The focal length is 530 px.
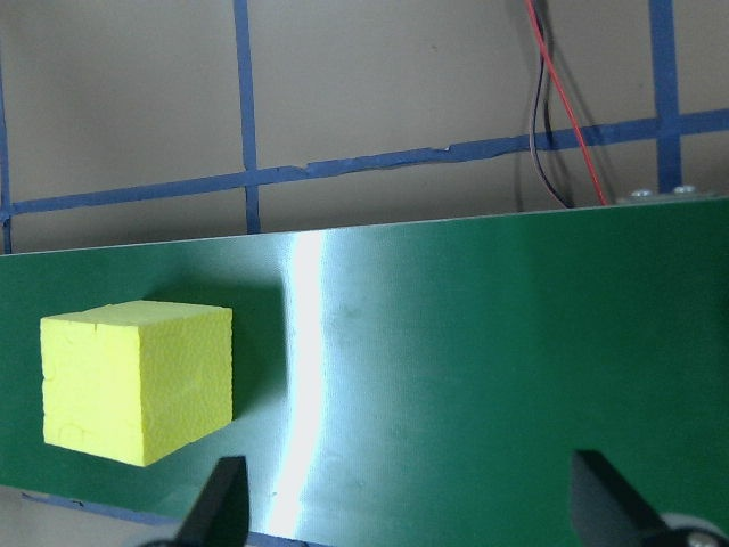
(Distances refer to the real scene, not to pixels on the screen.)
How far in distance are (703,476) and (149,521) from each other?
0.36 metres

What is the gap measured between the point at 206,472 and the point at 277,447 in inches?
1.82

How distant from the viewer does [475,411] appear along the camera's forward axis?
0.22 m

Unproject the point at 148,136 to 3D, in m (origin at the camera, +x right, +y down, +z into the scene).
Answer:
(-0.157, -0.097, 0.374)

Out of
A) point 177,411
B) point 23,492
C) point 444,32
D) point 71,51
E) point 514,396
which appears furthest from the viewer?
point 23,492

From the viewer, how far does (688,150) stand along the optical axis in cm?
24.8

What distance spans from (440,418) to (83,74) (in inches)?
14.41

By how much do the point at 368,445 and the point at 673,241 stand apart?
0.497 ft

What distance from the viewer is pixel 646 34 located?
25.3 centimetres

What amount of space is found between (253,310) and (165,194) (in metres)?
0.15

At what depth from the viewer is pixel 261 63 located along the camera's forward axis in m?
0.34

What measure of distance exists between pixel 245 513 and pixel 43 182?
38.1cm

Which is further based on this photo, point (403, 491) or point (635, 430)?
point (403, 491)

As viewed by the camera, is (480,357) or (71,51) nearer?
(480,357)

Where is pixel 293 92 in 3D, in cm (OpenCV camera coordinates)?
(-4.7, -11.2, 32.8)

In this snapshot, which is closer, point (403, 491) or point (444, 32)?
point (403, 491)

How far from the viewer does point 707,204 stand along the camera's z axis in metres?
0.19

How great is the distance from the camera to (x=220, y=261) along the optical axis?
10.65 inches

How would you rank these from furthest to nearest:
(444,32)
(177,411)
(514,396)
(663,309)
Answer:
(444,32) → (177,411) → (514,396) → (663,309)

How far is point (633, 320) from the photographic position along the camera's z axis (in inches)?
7.77

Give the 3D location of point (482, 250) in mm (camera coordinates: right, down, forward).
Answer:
(47, -9, 218)

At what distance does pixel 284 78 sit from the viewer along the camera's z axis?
13.00 inches

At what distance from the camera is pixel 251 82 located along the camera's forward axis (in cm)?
34.0
